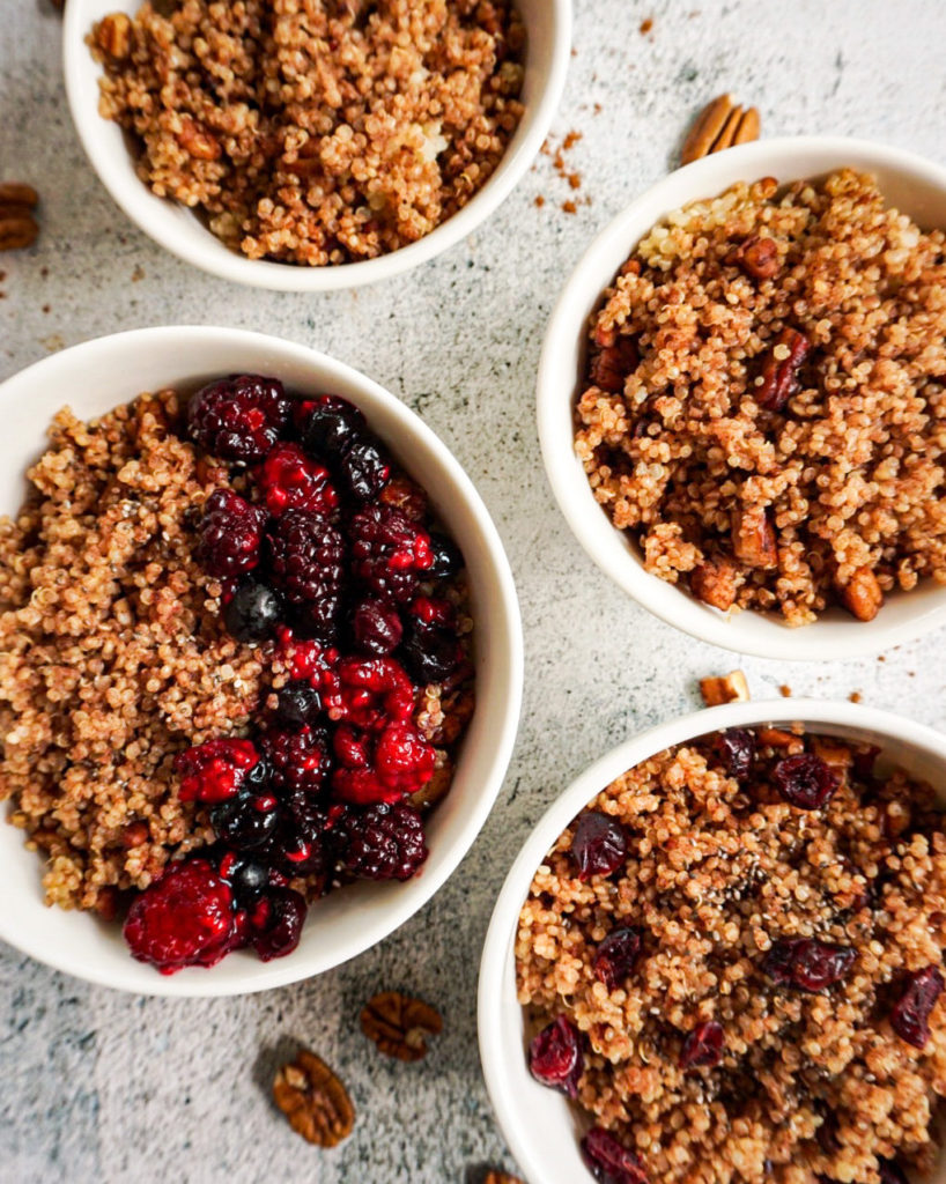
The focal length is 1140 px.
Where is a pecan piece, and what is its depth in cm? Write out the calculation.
Location: (313, 1100)
Edge pixels: (290, 1062), (340, 1141)
Size in the image = sqrt((340 - 290)^2 + (1141 - 1062)^2) = 93 px
Physical size: about 2.3 cm
Distance = focal length * physical size / size in the image = 1140 * 2.3 / 93 = 28.2 cm
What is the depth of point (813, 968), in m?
0.23
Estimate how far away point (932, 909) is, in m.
0.24
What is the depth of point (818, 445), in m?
0.23
